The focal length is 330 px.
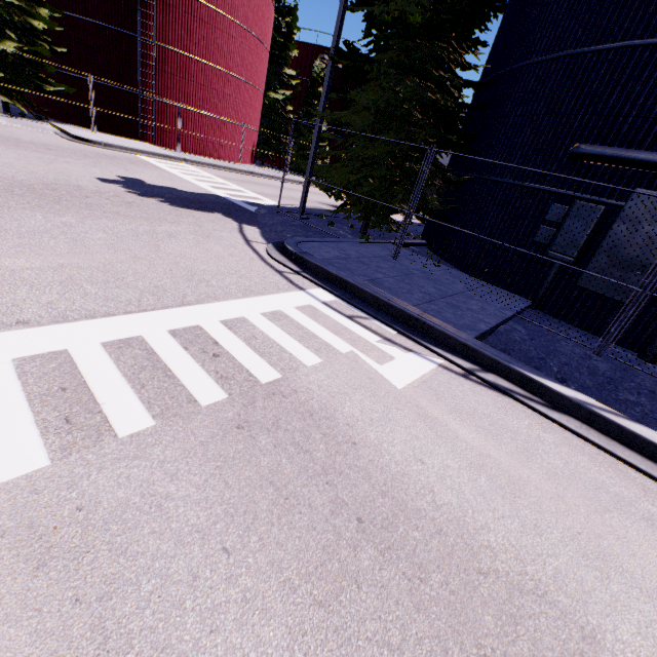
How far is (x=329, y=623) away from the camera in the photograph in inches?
74.2

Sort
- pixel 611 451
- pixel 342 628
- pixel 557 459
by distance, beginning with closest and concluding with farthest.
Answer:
pixel 342 628 < pixel 557 459 < pixel 611 451

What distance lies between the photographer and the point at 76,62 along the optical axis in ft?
69.6

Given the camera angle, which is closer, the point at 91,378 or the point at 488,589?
the point at 488,589

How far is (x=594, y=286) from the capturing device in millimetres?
7941

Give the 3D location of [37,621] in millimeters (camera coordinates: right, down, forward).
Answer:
(-1422, 1432, 1605)

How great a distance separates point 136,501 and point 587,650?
3.08m

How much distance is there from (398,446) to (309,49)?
142ft

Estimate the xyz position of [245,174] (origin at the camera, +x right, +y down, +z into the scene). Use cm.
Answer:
(-582, -1088, 2312)

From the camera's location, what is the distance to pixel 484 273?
10508mm

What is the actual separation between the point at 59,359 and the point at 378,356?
3.70 m

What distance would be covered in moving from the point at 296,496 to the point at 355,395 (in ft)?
4.96

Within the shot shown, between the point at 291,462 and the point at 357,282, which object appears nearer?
the point at 291,462

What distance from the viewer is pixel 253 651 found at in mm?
1703

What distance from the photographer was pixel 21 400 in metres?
2.67

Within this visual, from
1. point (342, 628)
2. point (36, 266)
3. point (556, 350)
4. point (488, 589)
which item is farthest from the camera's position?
point (556, 350)

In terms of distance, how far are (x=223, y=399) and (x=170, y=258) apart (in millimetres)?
4013

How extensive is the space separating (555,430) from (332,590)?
3.67m

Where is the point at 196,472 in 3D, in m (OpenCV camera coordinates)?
(-1.00, 1.10, 2.50)

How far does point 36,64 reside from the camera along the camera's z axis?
18.6 meters

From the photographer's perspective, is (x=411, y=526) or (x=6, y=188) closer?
(x=411, y=526)

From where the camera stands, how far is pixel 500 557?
250cm

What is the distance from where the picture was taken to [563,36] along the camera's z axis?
860cm
